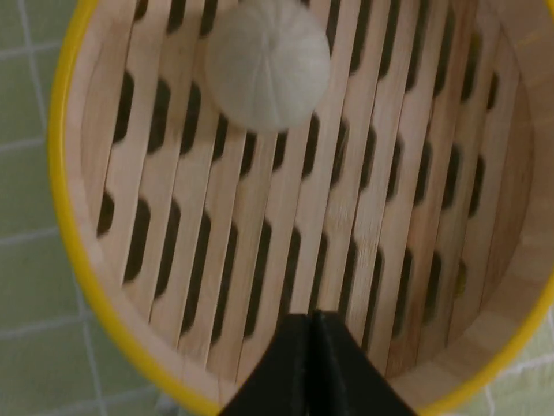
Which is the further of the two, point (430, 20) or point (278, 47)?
point (430, 20)

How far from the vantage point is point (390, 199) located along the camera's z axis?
0.810 feet

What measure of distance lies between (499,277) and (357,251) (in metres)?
0.068

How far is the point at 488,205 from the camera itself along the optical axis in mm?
250

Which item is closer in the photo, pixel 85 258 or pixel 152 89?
pixel 85 258

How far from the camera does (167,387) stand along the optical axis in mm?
195

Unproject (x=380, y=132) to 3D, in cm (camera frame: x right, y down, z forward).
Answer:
(4.8, -3.5, 24.3)

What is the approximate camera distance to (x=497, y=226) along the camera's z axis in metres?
0.249

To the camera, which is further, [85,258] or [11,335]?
[11,335]

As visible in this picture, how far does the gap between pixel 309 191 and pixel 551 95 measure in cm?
11.6

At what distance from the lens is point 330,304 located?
240 millimetres

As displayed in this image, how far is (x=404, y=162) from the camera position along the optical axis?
24.5 cm

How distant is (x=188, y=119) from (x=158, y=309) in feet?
0.276

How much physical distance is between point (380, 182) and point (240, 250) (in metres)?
0.072

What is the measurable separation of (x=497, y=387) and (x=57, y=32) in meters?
0.294

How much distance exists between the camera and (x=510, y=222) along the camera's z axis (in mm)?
248

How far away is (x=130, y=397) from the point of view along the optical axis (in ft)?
0.820

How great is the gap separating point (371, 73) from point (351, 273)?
9.4 cm

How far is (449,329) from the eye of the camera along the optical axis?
0.246m

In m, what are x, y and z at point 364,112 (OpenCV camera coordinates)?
(0.041, -0.045, 0.243)

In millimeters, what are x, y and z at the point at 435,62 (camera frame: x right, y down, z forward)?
(75, -69, 248)
